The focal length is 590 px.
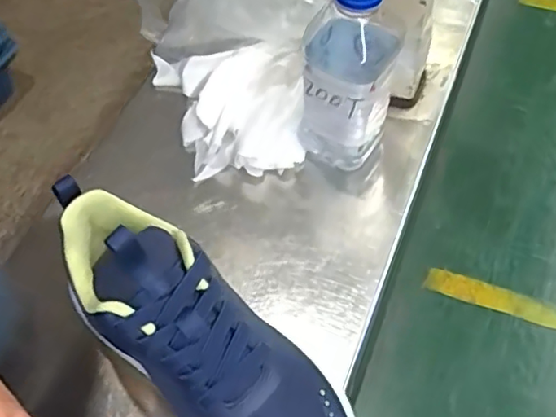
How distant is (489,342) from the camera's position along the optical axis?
40.2 cm

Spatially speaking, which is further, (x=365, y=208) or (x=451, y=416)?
(x=365, y=208)

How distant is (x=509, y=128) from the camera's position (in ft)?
1.677

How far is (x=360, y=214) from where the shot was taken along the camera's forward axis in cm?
44.1

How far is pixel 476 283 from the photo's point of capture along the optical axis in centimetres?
42.4

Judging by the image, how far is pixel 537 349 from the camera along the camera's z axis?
15.57 inches

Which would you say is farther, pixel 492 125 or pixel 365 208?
pixel 492 125

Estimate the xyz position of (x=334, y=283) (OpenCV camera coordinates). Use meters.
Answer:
(0.039, 0.052, 0.409)

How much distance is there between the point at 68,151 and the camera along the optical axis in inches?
55.98

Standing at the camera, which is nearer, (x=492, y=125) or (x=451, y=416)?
(x=451, y=416)

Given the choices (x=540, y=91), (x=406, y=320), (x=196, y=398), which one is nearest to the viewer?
(x=196, y=398)

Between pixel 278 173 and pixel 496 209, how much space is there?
17.5cm

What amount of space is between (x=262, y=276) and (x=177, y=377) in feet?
0.406

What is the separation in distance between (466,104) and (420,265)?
7.12 inches

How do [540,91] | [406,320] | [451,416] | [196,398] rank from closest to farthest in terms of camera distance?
[196,398], [451,416], [406,320], [540,91]

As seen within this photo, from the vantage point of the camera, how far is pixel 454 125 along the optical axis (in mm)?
523

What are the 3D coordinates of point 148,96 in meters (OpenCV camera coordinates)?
(-0.118, -0.103, 0.548)

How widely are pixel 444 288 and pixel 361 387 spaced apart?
94 mm

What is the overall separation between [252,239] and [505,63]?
0.994ft

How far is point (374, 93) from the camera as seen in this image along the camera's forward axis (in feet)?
1.285

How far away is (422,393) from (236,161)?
214 mm

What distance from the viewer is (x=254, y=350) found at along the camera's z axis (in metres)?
0.318

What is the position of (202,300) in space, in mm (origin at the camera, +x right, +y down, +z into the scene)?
(-40, 48, 317)
